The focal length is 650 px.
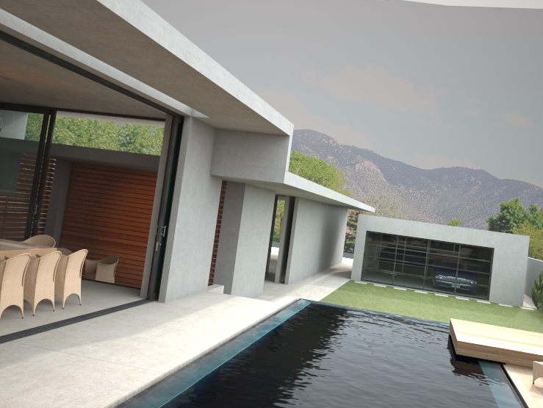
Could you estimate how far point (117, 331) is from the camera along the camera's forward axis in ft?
28.2

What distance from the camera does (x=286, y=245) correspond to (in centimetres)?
2287

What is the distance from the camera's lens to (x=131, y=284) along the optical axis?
16.3 meters

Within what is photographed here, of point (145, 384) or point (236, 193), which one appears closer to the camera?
point (145, 384)

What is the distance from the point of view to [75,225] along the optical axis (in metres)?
16.7

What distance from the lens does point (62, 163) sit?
54.0 feet

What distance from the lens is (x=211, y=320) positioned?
10.3 metres

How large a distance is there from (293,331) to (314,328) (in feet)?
1.95

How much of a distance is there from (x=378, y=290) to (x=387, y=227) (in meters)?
3.46

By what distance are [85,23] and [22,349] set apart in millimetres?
3632

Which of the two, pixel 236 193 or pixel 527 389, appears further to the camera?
pixel 236 193

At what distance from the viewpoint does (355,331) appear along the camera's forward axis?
1112cm

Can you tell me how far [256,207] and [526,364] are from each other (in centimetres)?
825

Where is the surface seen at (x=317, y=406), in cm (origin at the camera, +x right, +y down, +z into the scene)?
(44, 198, 654)

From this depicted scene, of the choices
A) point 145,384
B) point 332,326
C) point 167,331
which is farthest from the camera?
point 332,326

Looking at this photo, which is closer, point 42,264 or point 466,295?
point 42,264

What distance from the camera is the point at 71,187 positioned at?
1676cm

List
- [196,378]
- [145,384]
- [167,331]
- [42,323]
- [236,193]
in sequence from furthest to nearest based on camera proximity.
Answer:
[236,193]
[167,331]
[42,323]
[196,378]
[145,384]

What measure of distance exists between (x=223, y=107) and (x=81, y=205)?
322 inches

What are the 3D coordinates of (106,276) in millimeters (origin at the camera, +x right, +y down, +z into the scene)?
(-3698, 1624, 14682)

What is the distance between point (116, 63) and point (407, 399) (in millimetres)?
4964

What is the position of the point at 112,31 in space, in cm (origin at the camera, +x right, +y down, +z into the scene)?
(-146, -158, 585)

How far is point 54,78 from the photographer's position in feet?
29.6
